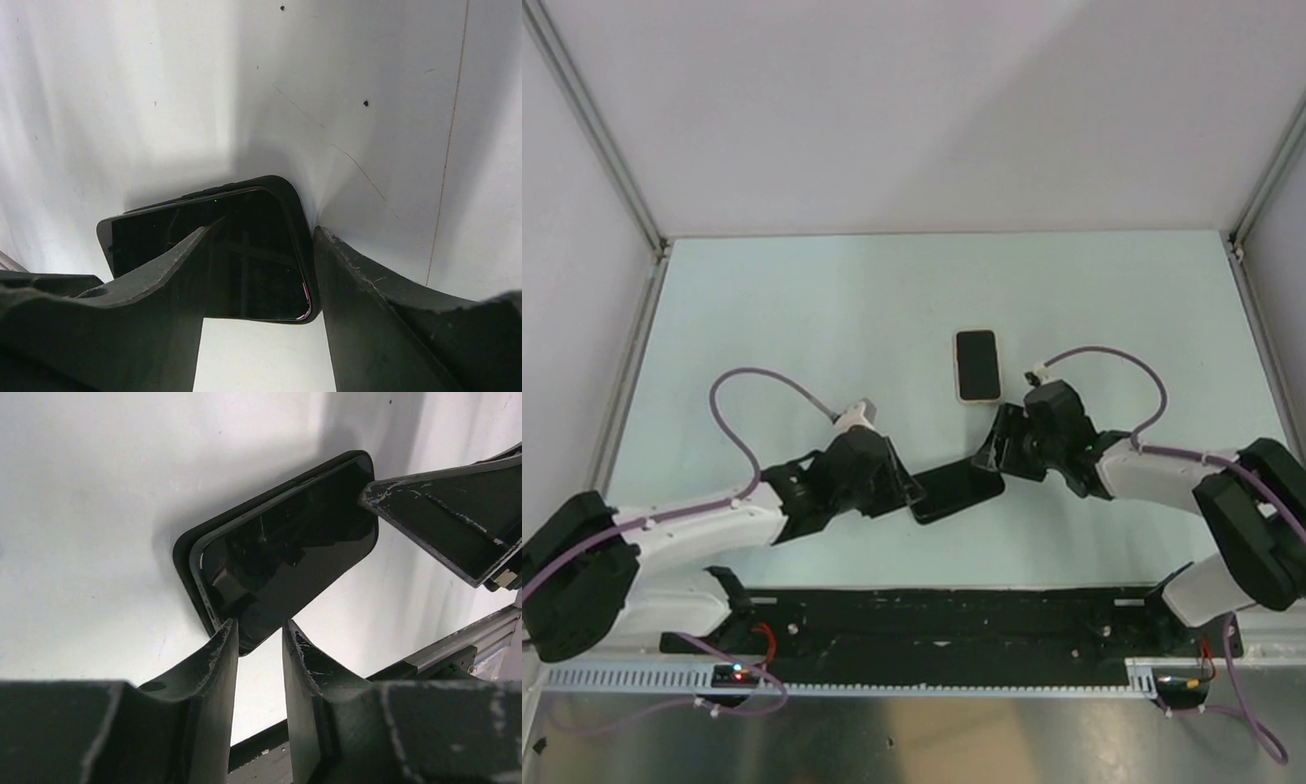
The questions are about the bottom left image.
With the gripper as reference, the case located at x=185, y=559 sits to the left.
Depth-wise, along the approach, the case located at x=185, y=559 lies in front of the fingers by 3.4 cm.
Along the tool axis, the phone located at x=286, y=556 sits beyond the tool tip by 5.4 cm.
